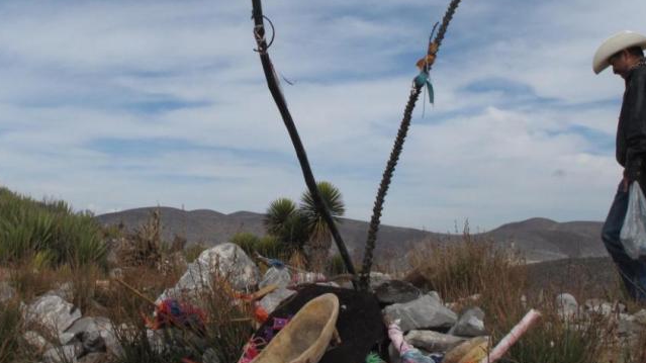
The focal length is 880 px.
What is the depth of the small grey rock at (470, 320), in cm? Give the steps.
Endpoints: (450, 330), (486, 330)
Physical size ≈ 26.2 cm
Apparent size = 486 - 450 = 36 px
Depth = focal length × physical size / apparent size = 880 × 26.2 / 36 = 640.4 cm
